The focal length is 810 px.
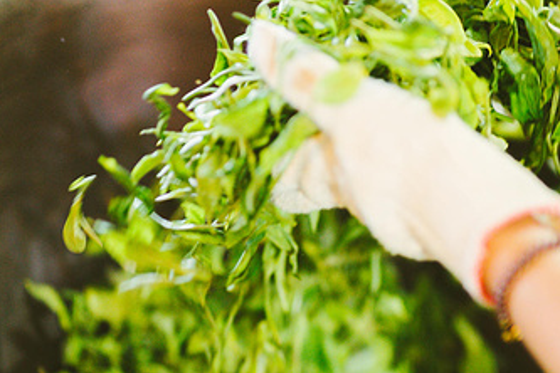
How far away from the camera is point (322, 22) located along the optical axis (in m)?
0.58

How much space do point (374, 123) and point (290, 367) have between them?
499 millimetres

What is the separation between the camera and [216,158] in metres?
0.56

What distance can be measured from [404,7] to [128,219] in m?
0.26

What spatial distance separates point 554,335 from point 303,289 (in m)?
0.51

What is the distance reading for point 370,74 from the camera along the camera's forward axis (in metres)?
0.59

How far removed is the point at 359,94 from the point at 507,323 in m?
0.17

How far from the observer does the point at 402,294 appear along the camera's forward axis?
3.48 ft

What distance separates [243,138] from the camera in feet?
1.73

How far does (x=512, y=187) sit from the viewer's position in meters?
0.48

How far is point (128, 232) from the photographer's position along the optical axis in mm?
596

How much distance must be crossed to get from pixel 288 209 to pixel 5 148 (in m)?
0.36

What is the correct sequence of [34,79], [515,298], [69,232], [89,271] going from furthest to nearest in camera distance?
[89,271] > [34,79] > [69,232] > [515,298]

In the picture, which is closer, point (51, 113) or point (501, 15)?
point (501, 15)

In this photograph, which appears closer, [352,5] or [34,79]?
[352,5]

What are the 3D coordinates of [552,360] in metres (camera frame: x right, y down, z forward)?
(0.16, 0.10, 0.46)

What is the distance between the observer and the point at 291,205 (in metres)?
0.59

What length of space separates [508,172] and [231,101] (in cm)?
21

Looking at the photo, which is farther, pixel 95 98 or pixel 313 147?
pixel 95 98

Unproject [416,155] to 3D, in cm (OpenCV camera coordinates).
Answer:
(9, -2, 51)

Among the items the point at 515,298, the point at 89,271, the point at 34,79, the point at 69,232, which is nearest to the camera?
the point at 515,298

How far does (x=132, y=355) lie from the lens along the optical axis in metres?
0.92

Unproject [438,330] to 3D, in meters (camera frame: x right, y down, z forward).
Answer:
(0.21, 0.19, 1.06)
